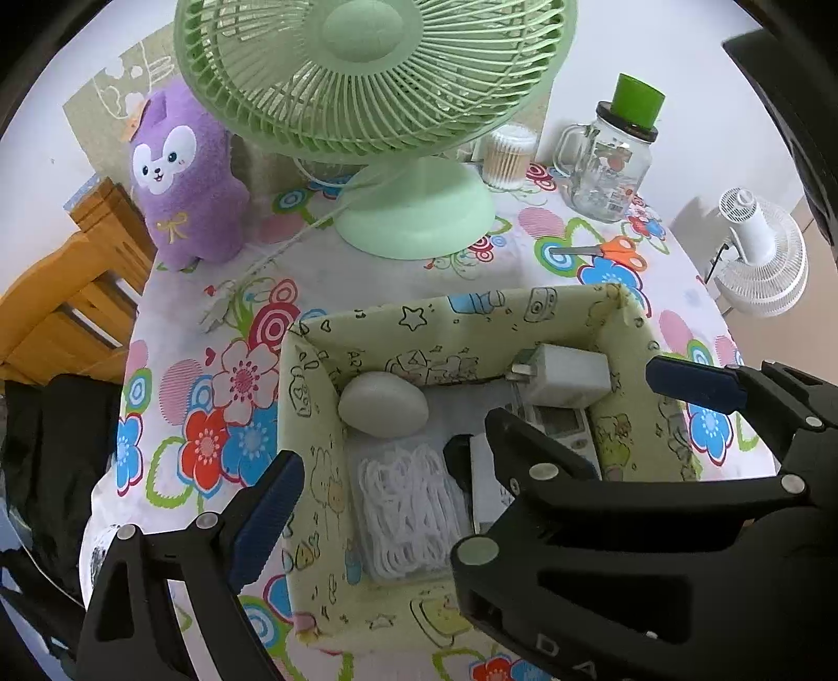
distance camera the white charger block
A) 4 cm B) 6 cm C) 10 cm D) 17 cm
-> D
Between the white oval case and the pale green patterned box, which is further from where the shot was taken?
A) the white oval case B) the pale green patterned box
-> A
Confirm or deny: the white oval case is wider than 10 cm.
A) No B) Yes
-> A
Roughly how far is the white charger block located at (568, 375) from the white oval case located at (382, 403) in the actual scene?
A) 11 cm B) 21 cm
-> A
